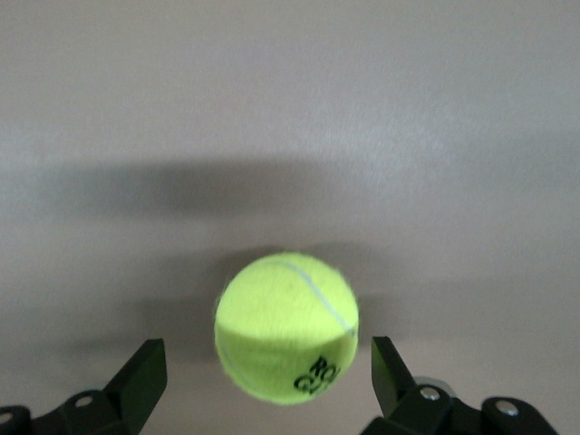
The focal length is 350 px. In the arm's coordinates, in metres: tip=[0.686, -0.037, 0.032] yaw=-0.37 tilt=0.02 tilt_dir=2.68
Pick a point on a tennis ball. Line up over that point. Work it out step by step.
Tennis ball: at (286, 325)
Spot straight below the gripper: (269, 346)
Offset right in the image ≈ 0.009 m
Offset up in the image ≈ 0.016 m
Image right, in the arm's axes = (cos(yaw), sin(yaw)) = (cos(-0.37), sin(-0.37)) = (0.932, -0.362)
Image up, in the arm's axes = (-sin(yaw), cos(yaw)) = (0.362, 0.932)
Move = offset right × image right + offset up × image up = 0.009 × (0.932, -0.362) + 0.016 × (0.362, 0.932) = (0.014, 0.012) m
New position = tip + move = (0.686, -0.037) + (0.014, 0.012) = (0.700, -0.025) m
Distance to move = √(0.014² + 0.012²) = 0.018 m
Lined up to begin with (within 0.02 m)? 0.018 < 0.02, so yes
